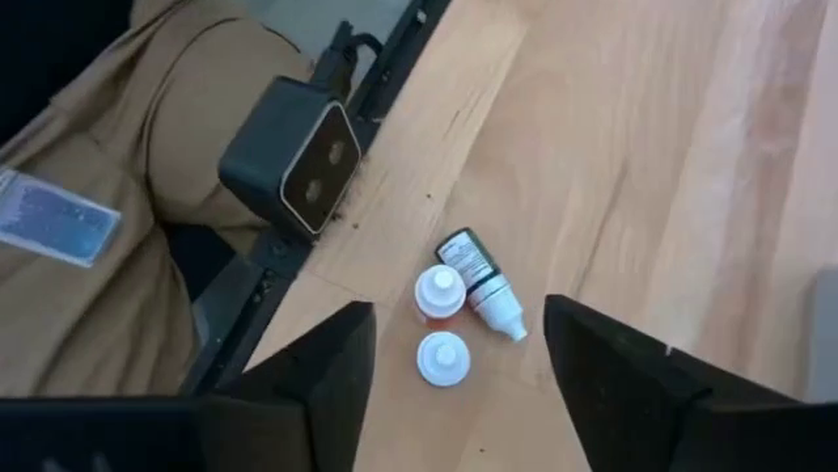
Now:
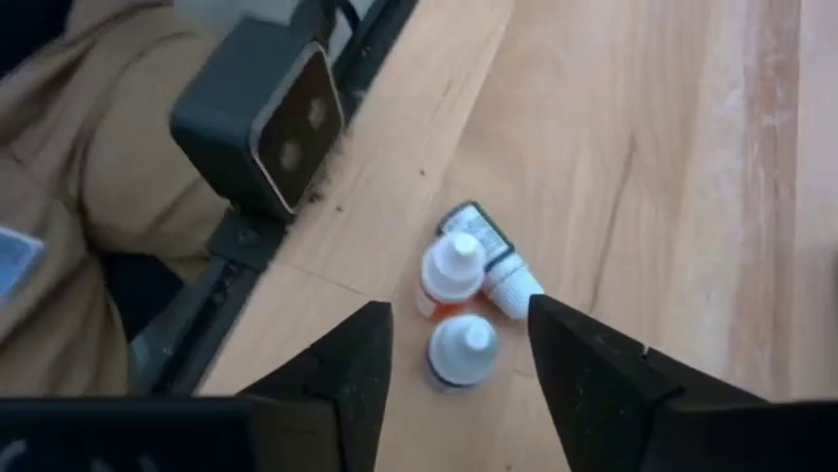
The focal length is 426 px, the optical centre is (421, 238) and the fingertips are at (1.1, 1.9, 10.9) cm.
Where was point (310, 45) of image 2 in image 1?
[329, 103]
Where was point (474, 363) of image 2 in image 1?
[447, 372]
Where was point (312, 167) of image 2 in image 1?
[332, 194]
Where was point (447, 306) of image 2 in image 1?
[434, 320]
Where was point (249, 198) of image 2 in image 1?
[280, 224]
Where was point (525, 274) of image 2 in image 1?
[508, 294]
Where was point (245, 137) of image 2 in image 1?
[277, 186]
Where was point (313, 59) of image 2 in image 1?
[331, 112]
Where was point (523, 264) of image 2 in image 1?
[506, 284]
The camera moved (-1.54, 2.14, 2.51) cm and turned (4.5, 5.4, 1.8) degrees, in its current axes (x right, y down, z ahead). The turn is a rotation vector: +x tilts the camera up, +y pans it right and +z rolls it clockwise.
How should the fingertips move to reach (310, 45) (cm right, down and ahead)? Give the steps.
Match in image 1: (329, 103)
Lens distortion: small
Corrected for the turn = (329, 103) rotated by (-4.5, -5.4, -1.8) degrees = (285, 140)
Shift in y = 140 - 45 = 95 px
Pixels from centre = 140 - 238 = -98 px
Depth = (focal length * move down - pixels from centre * move ahead) / shift = (426 * 2.14 - (-98) * 2.51) / 95 = (911.64 - (-245.98)) / 95 = 1157.62 / 95 = 12.2 cm
Right of the camera = (x - centre x) * depth / focal length = (310 - 421) * 12.2 / 426 = -3.2 cm
Down from the camera = (y - centre y) * depth / focal length = (45 - 238) * 12.2 / 426 = -5.5 cm
From the fingertips = (right, down, depth) - fingertips = (-3.2, -5.5, 12.2) - (1.1, 1.9, 10.9) = (-4.3, -7.4, 1.3) cm
Between the fingers? no
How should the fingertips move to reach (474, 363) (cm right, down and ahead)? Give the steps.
Match in image 1: (447, 372)
Lens distortion: small
Corrected for the turn = (447, 372) rotated by (-4.5, -5.4, -1.8) degrees = (412, 409)
Shift in x = 412 - 474 = -62 px
Pixels from centre = 412 - 421 = -9 px
Depth = (focal length * move right - pixels from centre * move ahead) / shift = (426 * (-1.54) - (-9) * 2.51) / (-62) = (-656.04 - (-22.59)) / (-62) = -633.45 / (-62) = 10.2 cm
Right of the camera = (x - centre x) * depth / focal length = (474 - 421) * 10.2 / 426 = 1.3 cm
Down from the camera = (y - centre y) * depth / focal length = (363 - 238) * 10.2 / 426 = 3.0 cm
From the fingertips = (right, down, depth) - fingertips = (1.3, 3.0, 10.2) - (1.1, 1.9, 10.9) = (0.2, 1.1, -0.7) cm
Between the fingers? yes
